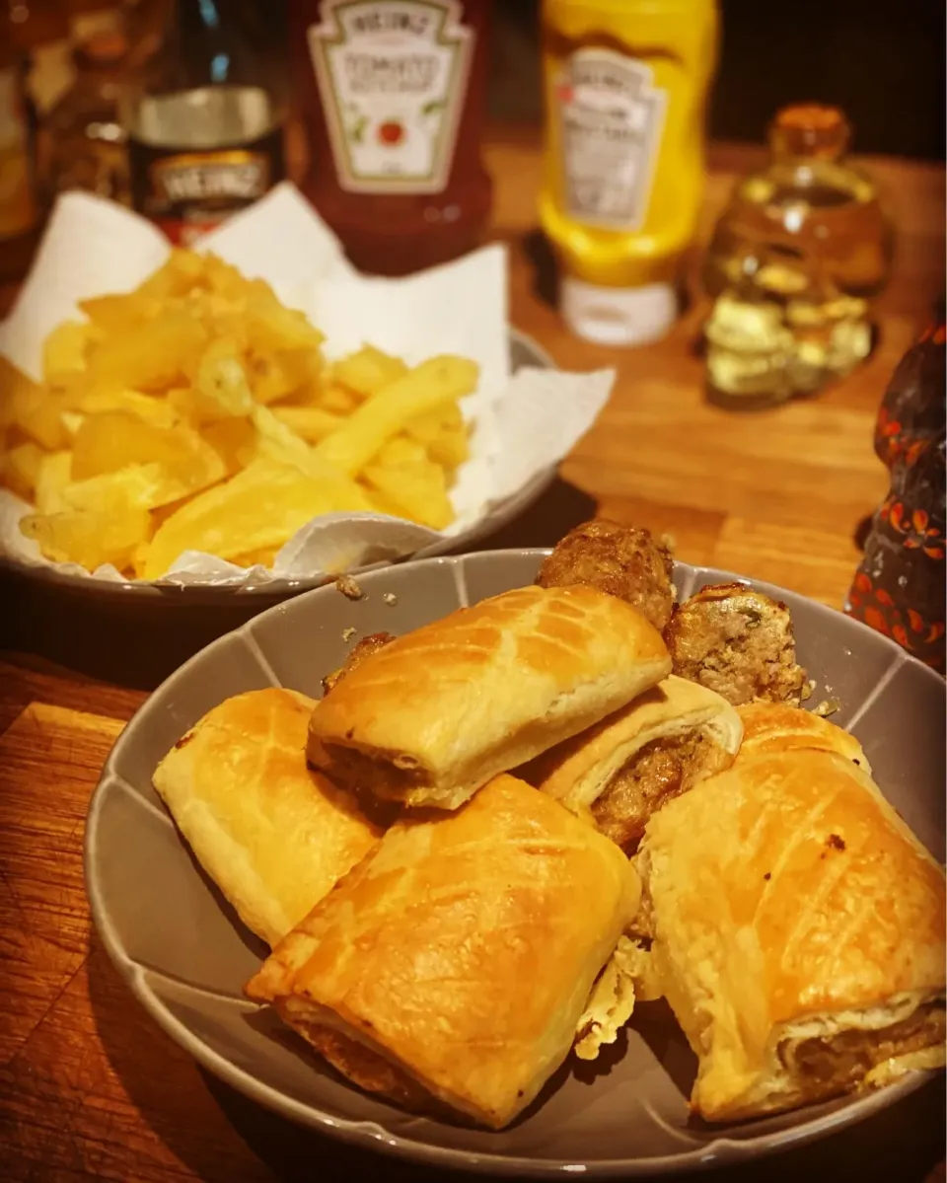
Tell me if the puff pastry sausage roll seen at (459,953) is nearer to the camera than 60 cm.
yes
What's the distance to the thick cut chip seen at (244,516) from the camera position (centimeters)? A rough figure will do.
60 cm
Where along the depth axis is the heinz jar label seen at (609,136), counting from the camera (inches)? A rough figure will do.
31 in
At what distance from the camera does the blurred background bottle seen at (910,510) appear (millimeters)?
585 mm
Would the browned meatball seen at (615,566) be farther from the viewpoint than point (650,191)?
no
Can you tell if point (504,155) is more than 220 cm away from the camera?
no
